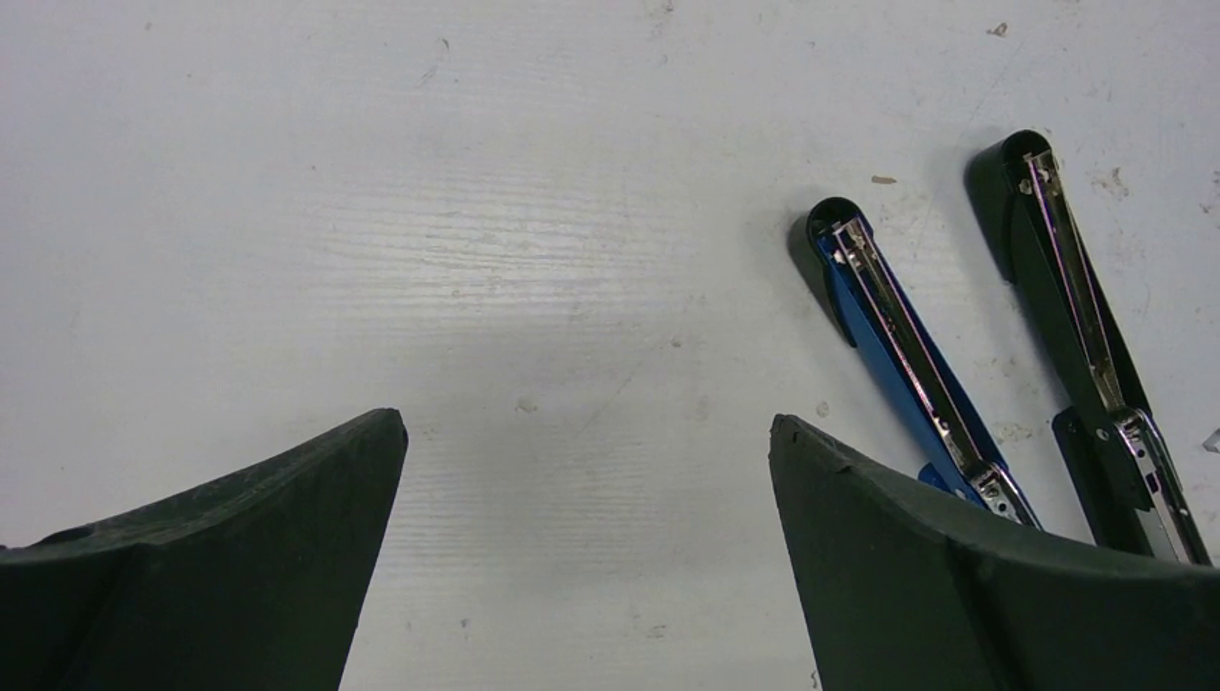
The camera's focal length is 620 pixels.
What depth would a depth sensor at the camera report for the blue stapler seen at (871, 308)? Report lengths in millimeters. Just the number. 264
